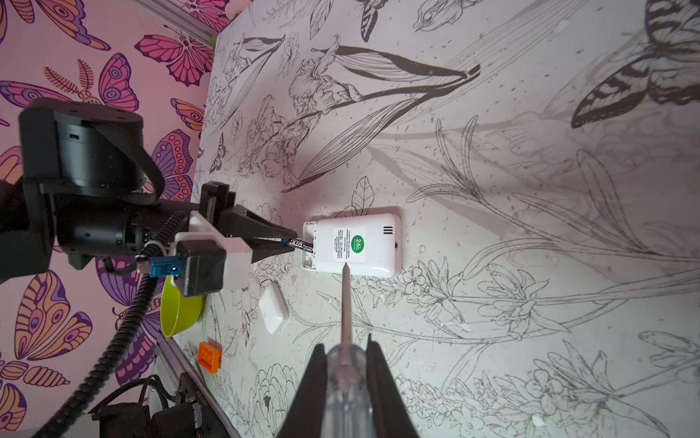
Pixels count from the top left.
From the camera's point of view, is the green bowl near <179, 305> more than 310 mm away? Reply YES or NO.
YES.

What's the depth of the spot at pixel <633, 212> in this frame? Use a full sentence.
The photo places the spot at pixel <633, 212> at a depth of 144 mm.

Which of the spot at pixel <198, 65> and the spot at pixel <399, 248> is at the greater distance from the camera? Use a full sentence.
When the spot at pixel <198, 65> and the spot at pixel <399, 248> are compared by camera distance, the farther is the spot at pixel <198, 65>.

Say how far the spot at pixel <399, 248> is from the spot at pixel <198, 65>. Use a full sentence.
distance from the spot at pixel <399, 248> to the spot at pixel <198, 65> is roughly 762 mm

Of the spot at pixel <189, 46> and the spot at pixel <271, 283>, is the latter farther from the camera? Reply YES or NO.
NO.

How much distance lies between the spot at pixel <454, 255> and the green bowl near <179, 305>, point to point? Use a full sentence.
The green bowl near <179, 305> lies at a distance from the spot at pixel <454, 255> of about 471 mm.

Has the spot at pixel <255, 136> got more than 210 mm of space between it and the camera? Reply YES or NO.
YES.

